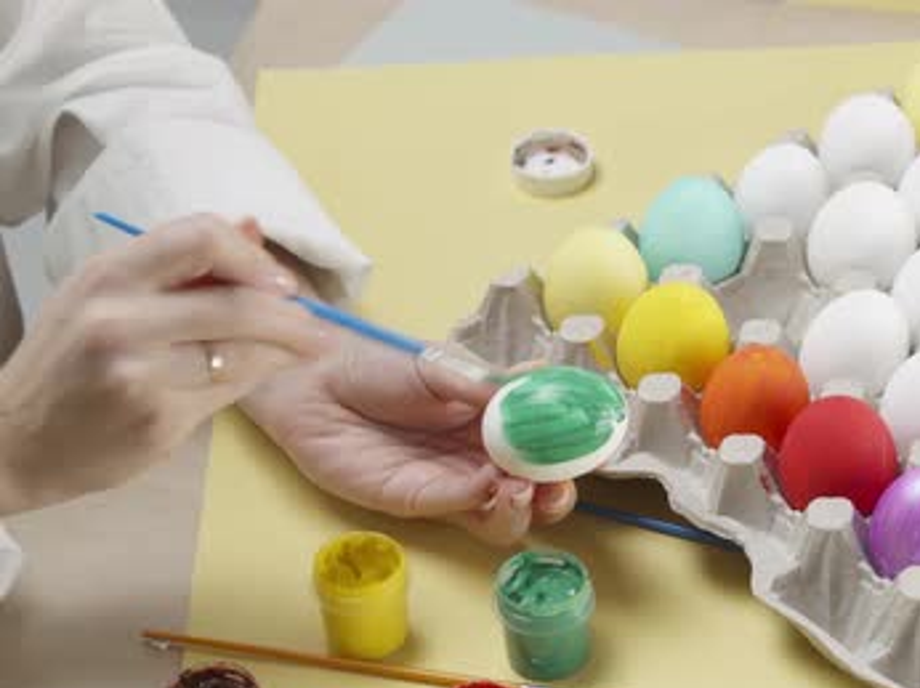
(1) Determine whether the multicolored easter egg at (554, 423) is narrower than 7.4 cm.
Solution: Yes
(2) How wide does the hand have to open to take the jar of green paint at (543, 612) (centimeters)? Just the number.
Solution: 3.5
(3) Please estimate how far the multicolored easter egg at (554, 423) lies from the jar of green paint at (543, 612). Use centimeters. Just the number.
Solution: 7.3
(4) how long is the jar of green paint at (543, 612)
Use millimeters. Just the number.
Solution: 49
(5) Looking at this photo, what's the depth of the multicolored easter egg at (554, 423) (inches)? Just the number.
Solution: 45.6
